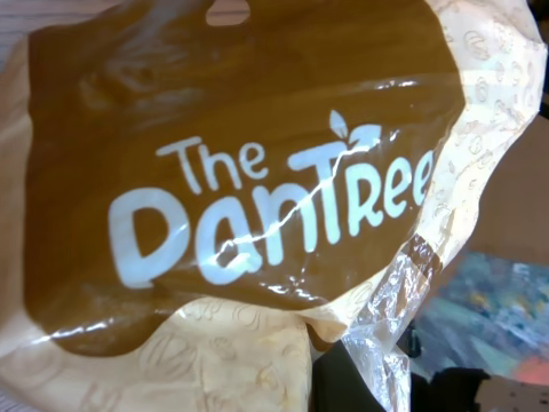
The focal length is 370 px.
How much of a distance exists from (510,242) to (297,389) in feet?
3.061

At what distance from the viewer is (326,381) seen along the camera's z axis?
62 mm

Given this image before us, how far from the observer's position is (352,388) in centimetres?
6.0

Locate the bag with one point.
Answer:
(253, 218)

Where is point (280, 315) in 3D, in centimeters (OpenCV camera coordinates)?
(0.1, 2.0, 6.9)

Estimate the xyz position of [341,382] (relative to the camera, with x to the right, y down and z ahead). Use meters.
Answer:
(0.011, 0.030, 0.062)

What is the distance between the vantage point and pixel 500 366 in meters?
0.823

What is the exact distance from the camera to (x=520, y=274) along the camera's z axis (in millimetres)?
832

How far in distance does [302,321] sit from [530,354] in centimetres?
97.5

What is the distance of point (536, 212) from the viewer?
76.0 centimetres

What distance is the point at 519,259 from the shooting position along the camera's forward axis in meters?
0.818

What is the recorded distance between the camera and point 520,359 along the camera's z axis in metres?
0.803

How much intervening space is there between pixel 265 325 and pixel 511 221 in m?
0.915

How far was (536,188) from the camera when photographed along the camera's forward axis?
2.444 ft
